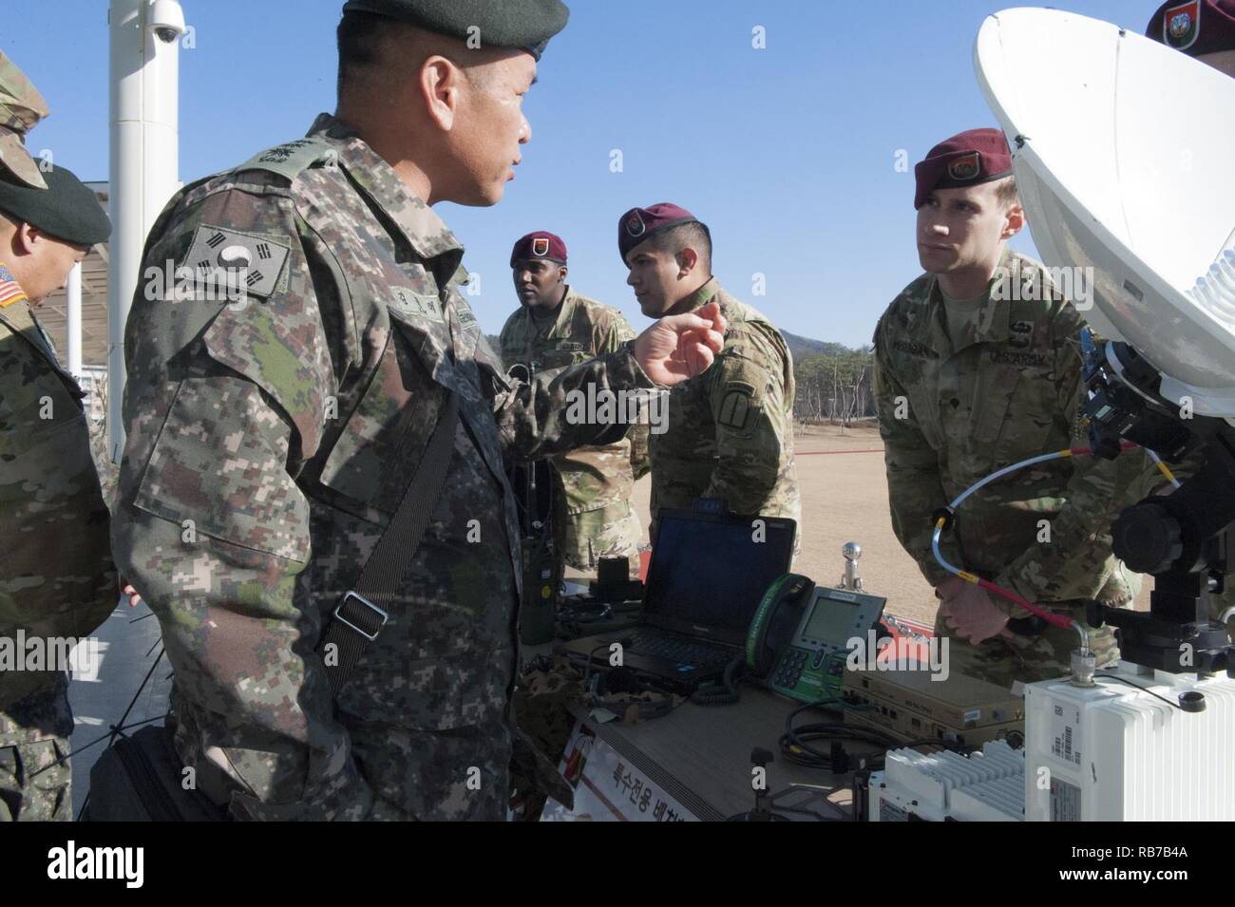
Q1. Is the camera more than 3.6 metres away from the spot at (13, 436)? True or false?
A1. false

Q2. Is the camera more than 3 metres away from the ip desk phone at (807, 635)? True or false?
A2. false

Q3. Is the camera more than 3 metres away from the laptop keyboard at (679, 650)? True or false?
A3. false

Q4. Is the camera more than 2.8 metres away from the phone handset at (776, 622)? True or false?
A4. false

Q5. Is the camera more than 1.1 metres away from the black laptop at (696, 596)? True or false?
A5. true

